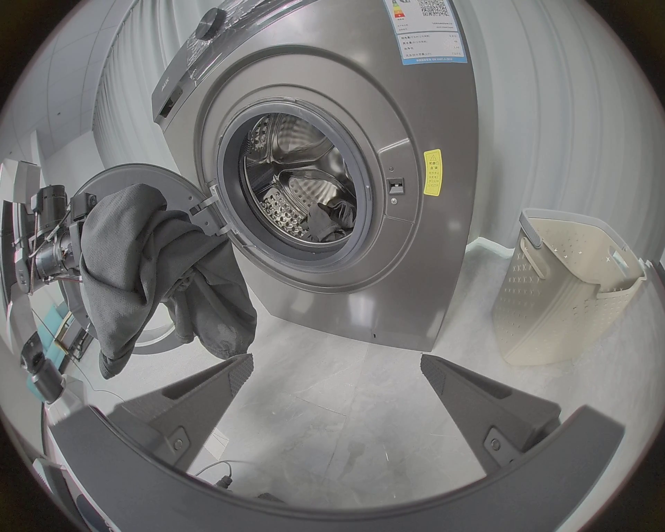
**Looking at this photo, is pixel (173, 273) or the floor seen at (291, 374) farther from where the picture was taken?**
floor seen at (291, 374)

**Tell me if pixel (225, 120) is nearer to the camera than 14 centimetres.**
no

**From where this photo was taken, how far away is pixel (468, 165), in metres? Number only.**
0.153

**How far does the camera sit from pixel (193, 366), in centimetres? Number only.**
58.8

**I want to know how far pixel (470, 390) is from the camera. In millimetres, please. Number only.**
52

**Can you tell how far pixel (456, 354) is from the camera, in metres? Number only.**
0.420

